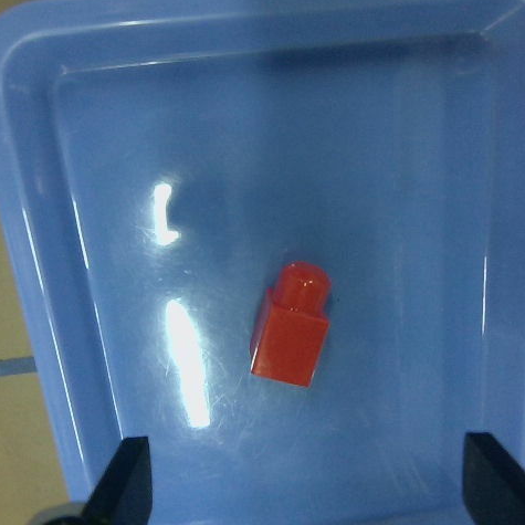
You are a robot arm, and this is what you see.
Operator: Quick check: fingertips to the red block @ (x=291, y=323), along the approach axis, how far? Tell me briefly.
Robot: Looking down the gripper's axis, the fingertips are behind the red block @ (x=291, y=323) by 3.6 inches.
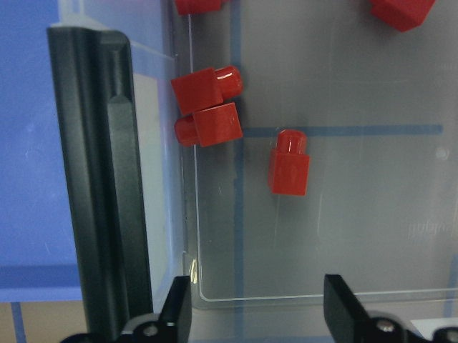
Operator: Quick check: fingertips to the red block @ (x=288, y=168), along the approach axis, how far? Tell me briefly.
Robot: Looking down the gripper's axis, the fingertips are behind the red block @ (x=288, y=168) by 5.5 inches.
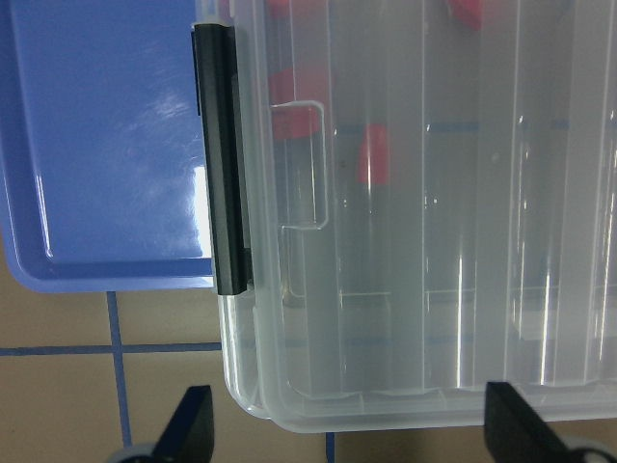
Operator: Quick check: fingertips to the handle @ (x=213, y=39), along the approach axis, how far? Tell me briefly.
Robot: Looking down the gripper's axis, the fingertips are behind the handle @ (x=213, y=39) by 5.3 inches.
